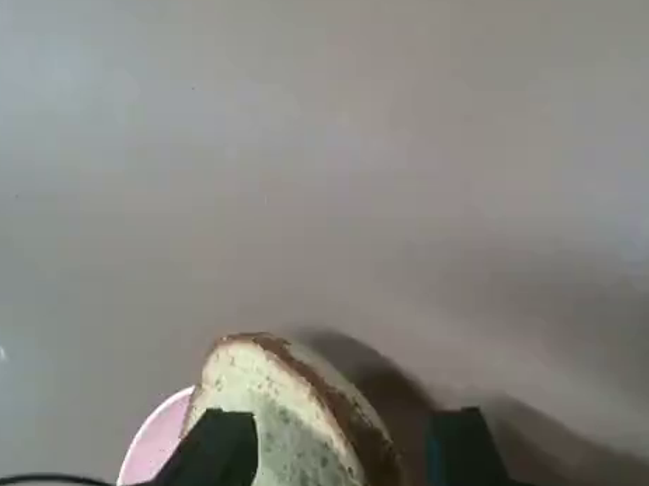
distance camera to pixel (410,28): 219 millimetres
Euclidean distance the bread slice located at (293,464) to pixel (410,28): 170 millimetres
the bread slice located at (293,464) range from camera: 171 millimetres
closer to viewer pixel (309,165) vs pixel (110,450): pixel (309,165)
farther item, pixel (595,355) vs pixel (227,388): pixel (227,388)
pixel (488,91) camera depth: 195 millimetres
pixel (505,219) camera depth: 187 millimetres
